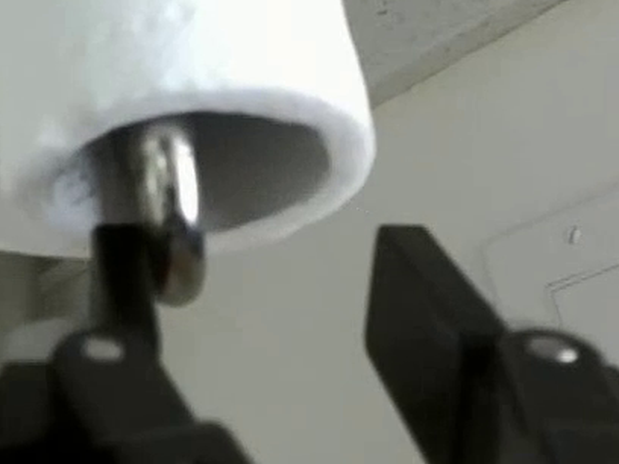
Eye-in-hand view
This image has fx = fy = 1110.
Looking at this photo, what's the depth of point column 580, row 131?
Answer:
472 millimeters or so.
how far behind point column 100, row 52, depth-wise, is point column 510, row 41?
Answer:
Point column 510, row 41 sits 353 millimeters further back.
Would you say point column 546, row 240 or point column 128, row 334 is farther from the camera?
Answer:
Point column 546, row 240 is further away.
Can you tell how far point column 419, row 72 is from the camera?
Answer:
Looks like 525 millimeters.
